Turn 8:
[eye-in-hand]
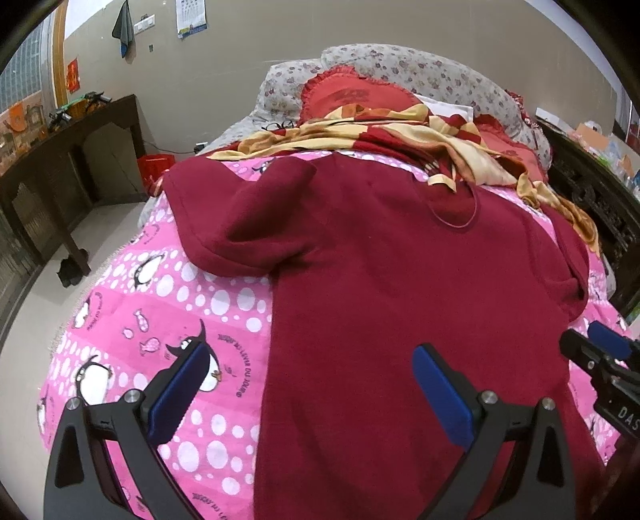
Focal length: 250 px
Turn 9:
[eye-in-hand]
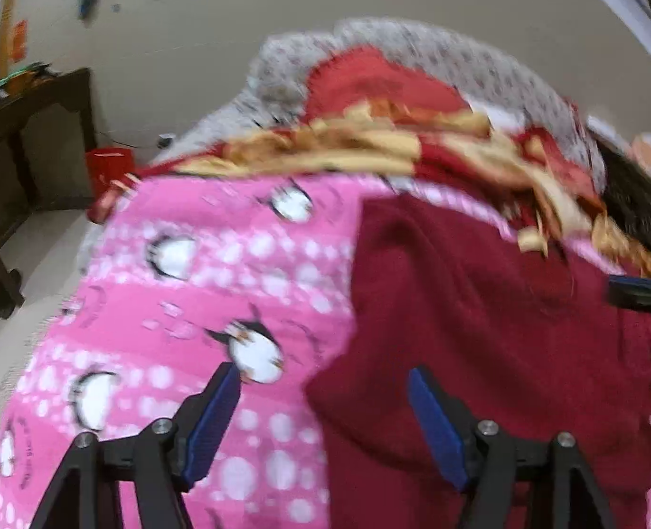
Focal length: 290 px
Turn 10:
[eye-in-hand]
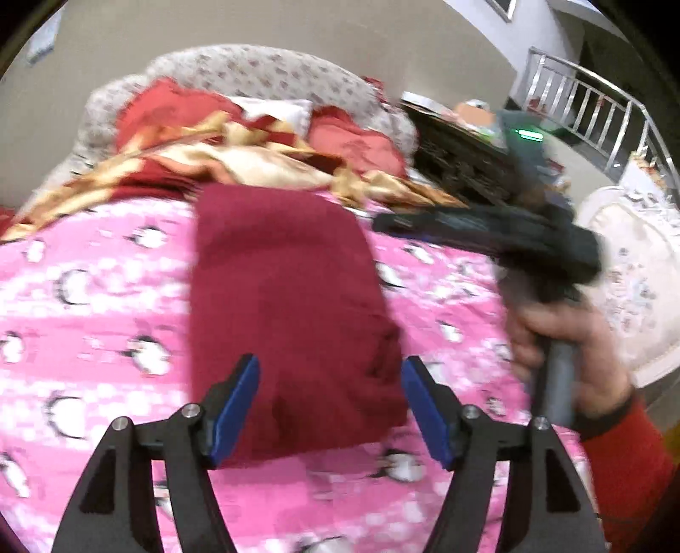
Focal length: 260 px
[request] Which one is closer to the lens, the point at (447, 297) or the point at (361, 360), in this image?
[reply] point at (361, 360)
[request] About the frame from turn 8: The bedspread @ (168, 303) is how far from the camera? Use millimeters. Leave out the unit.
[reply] 199
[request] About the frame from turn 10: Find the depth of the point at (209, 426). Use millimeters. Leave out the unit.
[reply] 69
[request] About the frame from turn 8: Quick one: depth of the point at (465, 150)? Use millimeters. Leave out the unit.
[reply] 308
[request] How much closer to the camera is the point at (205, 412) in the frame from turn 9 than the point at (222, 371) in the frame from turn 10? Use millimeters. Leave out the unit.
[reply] 84
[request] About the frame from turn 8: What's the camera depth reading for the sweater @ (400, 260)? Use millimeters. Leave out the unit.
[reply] 230
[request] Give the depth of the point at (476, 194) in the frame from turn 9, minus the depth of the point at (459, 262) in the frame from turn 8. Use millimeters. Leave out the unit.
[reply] 61
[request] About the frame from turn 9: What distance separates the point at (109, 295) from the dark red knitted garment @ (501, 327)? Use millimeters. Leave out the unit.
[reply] 319
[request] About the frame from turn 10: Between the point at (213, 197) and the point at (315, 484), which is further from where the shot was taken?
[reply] point at (213, 197)
